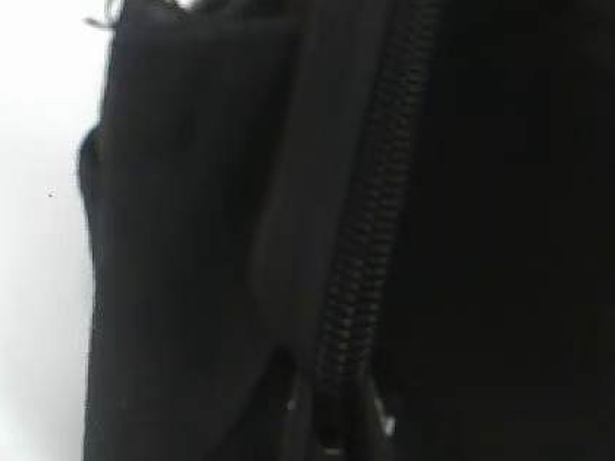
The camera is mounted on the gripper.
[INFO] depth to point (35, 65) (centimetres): 35.2
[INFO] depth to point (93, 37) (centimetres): 36.7
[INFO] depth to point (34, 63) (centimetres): 35.3
